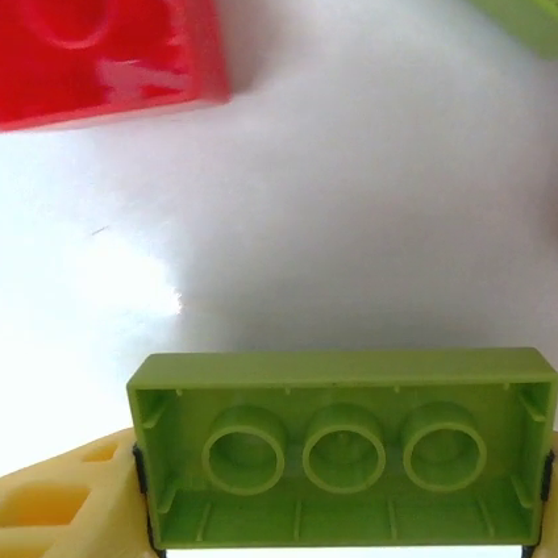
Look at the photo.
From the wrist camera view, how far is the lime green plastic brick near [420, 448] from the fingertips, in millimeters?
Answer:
17 millimeters
